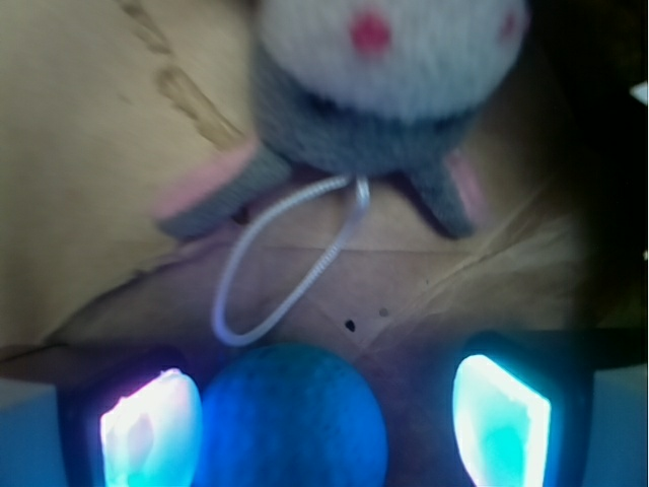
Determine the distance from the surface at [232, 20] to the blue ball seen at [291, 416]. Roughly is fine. 80 mm
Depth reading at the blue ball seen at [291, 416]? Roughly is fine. 57 mm
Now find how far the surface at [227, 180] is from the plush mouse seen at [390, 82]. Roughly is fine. 32 mm
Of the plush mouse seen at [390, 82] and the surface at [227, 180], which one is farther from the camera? the surface at [227, 180]
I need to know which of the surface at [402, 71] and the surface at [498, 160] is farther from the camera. the surface at [498, 160]
